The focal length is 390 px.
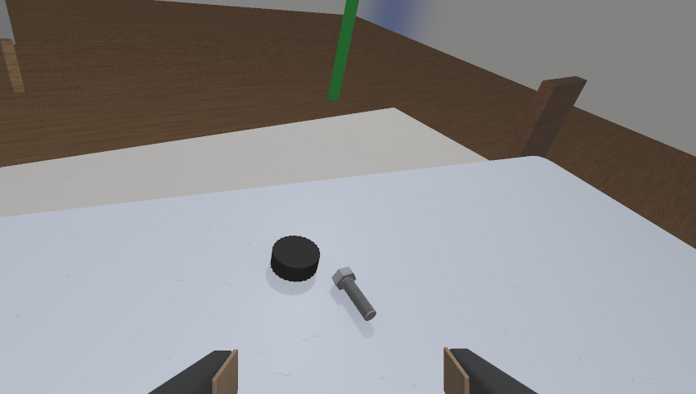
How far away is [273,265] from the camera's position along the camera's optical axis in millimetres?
237

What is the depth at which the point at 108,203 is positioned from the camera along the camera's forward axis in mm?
259

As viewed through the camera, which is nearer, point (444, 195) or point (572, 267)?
point (572, 267)

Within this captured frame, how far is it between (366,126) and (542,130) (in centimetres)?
160.9

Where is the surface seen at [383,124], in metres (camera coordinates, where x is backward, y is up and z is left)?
(-0.476, 0.088, -0.043)

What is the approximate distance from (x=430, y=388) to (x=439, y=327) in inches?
1.63

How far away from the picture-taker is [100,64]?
241.1 centimetres

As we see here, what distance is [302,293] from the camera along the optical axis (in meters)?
0.230

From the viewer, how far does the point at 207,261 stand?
235mm

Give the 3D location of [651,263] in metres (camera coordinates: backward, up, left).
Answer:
(-0.341, -0.058, -0.264)

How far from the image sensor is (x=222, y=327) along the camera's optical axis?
200mm

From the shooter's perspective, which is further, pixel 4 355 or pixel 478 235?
pixel 478 235

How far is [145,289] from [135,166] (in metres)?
0.127

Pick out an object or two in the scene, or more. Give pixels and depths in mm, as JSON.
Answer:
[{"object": "bolt", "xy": [353, 292], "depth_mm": 227}, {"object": "cap", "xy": [295, 258], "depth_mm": 236}]

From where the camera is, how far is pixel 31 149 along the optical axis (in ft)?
5.139

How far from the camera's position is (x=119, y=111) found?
6.487 feet

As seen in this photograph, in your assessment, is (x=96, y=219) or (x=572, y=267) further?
(x=572, y=267)

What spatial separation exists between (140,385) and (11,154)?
1.828m
